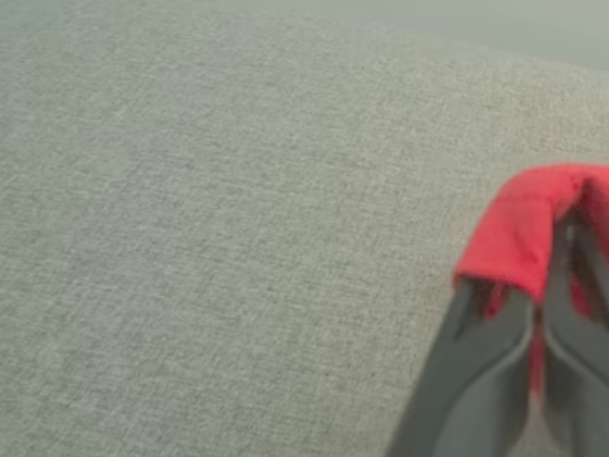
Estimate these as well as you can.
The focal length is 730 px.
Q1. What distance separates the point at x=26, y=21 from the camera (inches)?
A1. About 16.2 inches.

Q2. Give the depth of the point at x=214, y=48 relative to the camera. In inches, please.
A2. About 15.2 inches.

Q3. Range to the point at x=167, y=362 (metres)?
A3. About 0.237 metres.

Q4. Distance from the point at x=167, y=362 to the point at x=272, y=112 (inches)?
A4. About 5.3 inches.

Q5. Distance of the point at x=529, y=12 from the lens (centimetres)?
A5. About 66.8 centimetres.

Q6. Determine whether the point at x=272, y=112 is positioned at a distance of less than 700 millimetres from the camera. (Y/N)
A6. Y.

